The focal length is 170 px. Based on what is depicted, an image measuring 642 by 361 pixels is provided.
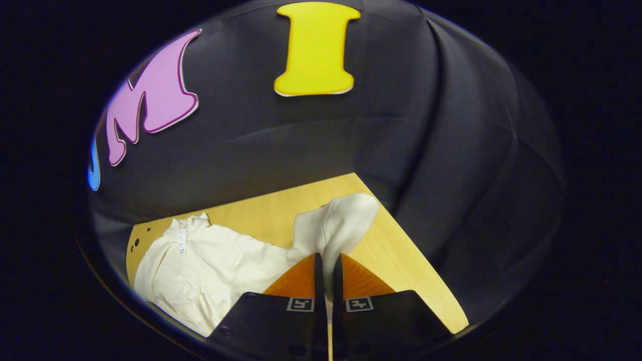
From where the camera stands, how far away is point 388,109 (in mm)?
362

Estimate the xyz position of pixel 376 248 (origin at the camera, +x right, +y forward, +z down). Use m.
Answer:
(0.113, 0.298, 0.150)

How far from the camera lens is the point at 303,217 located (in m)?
0.194

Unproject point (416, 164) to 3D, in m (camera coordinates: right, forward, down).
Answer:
(0.297, 0.441, -0.071)

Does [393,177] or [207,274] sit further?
[393,177]

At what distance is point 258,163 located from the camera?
1.240 feet

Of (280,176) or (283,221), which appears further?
(280,176)

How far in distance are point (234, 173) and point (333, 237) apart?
341 mm

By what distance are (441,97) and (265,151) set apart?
51.0 cm

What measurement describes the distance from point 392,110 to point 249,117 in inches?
14.11

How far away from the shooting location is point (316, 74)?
25.3cm

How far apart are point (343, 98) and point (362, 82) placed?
67 millimetres

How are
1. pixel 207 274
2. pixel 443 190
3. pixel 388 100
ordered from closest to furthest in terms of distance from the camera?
pixel 207 274
pixel 388 100
pixel 443 190

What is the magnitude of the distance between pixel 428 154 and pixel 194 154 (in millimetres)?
626

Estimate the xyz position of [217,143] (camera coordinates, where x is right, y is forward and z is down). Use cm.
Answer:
(-23.0, 29.3, -10.5)

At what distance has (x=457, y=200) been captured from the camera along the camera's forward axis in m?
0.374

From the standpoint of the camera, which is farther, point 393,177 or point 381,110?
point 393,177

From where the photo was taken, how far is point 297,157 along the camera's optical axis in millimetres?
406

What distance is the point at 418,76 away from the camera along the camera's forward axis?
28.2 centimetres

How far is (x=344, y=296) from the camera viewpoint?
0.228ft

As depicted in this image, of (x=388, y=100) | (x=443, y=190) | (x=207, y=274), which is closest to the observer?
(x=207, y=274)

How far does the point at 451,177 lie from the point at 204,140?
2.148 ft

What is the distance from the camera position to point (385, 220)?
354 mm
